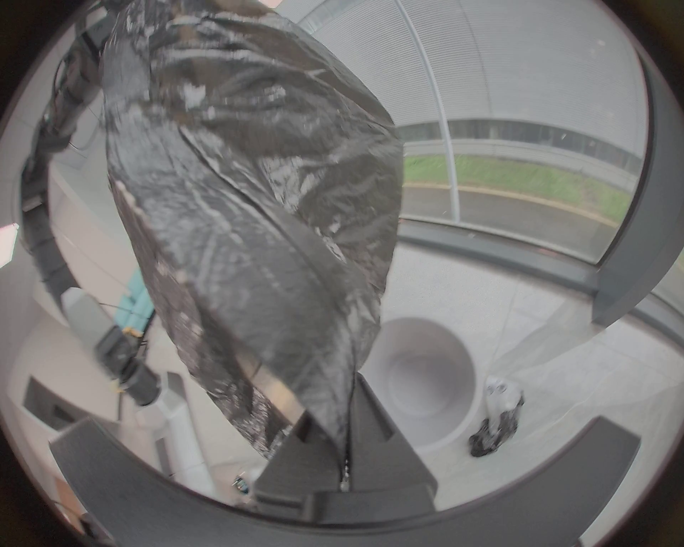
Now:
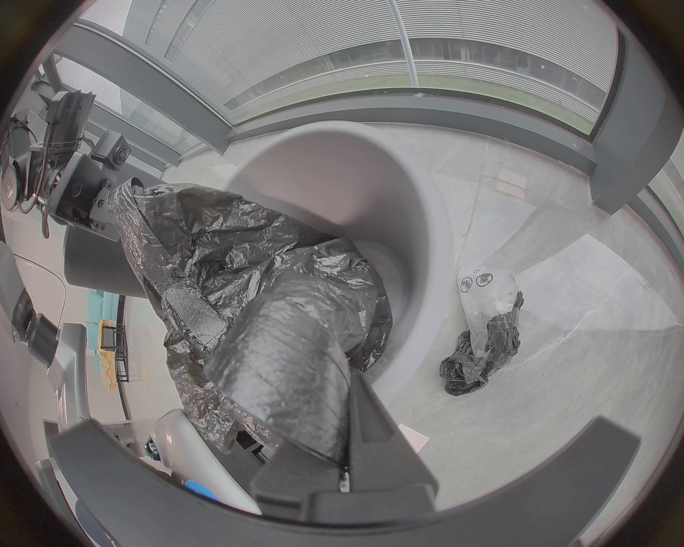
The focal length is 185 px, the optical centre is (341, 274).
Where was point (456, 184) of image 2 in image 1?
[492, 315]
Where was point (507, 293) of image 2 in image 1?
[514, 397]
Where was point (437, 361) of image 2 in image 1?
[467, 436]
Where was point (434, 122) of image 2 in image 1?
[481, 259]
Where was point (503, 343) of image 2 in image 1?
[507, 426]
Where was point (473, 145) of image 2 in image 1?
[507, 281]
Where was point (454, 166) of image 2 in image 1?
[492, 299]
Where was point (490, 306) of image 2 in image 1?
[502, 405]
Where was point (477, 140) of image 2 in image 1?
[510, 276]
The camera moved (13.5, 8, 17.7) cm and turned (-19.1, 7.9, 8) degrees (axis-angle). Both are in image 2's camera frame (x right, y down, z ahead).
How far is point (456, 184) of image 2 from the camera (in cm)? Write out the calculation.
Same point in image 1: (492, 315)
Lens distortion: too large to triangulate
Estimated depth ≈ 30.1 cm
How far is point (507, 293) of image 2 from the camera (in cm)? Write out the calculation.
Same point in image 1: (514, 397)
Lens distortion: too large to triangulate
Estimated depth ≈ 17.8 cm
